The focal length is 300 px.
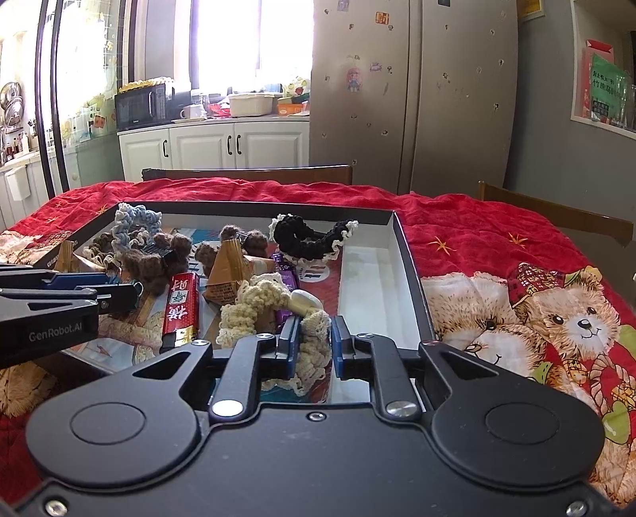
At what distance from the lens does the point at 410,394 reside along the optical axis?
6.1 centimetres

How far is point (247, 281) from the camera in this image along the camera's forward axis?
0.173 meters

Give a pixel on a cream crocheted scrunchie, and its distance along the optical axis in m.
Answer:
(254, 302), 0.139 m

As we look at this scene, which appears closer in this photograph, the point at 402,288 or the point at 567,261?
the point at 402,288

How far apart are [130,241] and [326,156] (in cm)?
108.0

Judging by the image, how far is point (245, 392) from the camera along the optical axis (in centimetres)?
6.2

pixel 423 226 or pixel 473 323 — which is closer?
pixel 473 323

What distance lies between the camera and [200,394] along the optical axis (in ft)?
0.230

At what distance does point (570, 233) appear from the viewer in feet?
1.231

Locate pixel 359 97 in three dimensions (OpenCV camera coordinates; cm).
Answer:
(17.3, -61.4, 107.0)

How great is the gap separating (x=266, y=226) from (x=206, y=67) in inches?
83.16

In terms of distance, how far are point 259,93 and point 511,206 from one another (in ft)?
5.029

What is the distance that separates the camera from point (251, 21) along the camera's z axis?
1.578 m

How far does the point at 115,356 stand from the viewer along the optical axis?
0.151 metres

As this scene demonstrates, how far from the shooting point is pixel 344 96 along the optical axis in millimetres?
1074

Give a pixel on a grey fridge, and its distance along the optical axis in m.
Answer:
[413,92], 1.027 m

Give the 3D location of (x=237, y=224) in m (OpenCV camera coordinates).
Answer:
(-0.080, -0.027, 0.292)

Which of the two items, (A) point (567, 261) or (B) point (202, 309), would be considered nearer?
(B) point (202, 309)

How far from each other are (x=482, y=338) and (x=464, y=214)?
241 millimetres
